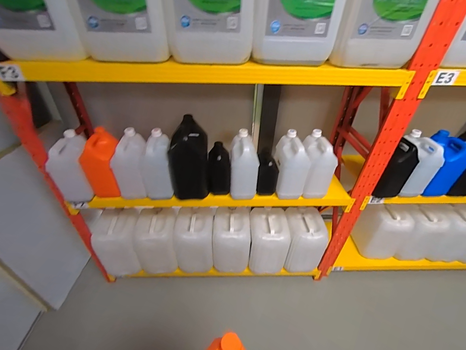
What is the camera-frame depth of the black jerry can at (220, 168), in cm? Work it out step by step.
Opposite edges: (219, 141), (219, 195)
Physical size across the line of sight ≈ 26.2 cm
Size in the image = 195 − 141 = 54 px
Focal length ≈ 230 px
Depth = focal length × physical size / size in the image = 230 × 26.2 / 54 = 111.6 cm
